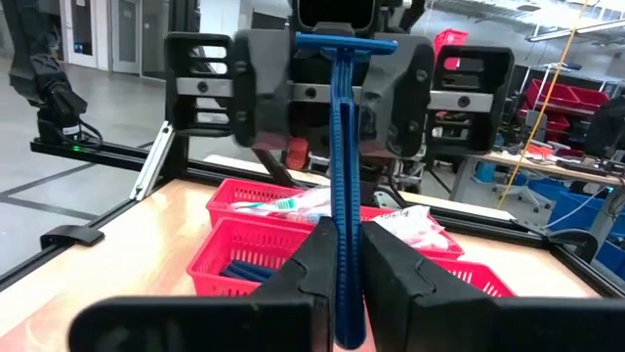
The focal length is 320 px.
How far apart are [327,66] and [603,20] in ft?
18.448

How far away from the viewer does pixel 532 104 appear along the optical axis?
4.274 m

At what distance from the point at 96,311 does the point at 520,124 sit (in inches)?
117.39

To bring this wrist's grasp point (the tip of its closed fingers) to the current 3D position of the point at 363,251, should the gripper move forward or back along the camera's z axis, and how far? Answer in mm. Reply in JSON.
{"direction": "back", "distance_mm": 20}

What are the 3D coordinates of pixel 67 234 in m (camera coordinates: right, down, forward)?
(-0.289, 0.067, 0.366)

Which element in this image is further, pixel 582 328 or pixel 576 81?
pixel 576 81

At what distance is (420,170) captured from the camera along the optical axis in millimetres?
2209

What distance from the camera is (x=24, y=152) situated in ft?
8.514

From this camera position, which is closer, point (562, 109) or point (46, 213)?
point (46, 213)

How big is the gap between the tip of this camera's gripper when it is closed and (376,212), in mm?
376

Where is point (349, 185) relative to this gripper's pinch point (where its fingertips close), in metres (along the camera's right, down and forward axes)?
(0.001, -0.016, -0.001)

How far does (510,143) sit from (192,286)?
266.3 centimetres

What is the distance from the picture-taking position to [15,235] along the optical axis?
1622 millimetres

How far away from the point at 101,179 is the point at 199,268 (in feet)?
8.545

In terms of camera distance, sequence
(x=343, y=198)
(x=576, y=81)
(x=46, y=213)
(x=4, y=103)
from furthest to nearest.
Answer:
1. (x=576, y=81)
2. (x=4, y=103)
3. (x=46, y=213)
4. (x=343, y=198)

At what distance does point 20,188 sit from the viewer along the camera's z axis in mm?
2059

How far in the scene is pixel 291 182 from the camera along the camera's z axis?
1.929 feet

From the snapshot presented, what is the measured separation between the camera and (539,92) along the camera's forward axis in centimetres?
420.9

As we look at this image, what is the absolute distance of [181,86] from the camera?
17.5 centimetres

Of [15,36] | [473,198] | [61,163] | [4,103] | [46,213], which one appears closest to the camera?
[15,36]

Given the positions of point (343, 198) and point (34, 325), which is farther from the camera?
point (34, 325)

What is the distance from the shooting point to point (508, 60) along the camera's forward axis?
6.35 inches

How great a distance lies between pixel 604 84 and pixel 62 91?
5641mm

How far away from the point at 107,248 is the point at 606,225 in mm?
3227

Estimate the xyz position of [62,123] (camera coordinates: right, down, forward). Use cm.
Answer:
(-47.0, -9.9, 58.1)

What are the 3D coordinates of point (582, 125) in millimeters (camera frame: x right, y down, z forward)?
(3187, -611, 3711)

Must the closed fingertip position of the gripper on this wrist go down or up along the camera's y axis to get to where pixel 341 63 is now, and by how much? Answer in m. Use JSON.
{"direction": "up", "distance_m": 0.062}
